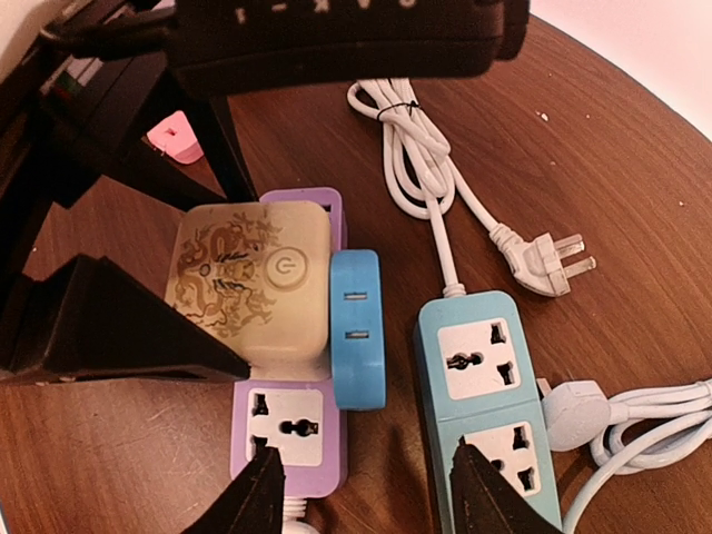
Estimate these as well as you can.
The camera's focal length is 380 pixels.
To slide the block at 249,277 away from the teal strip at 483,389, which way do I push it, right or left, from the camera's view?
left
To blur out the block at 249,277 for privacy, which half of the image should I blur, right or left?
left
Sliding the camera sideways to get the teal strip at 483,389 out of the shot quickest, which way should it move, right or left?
left
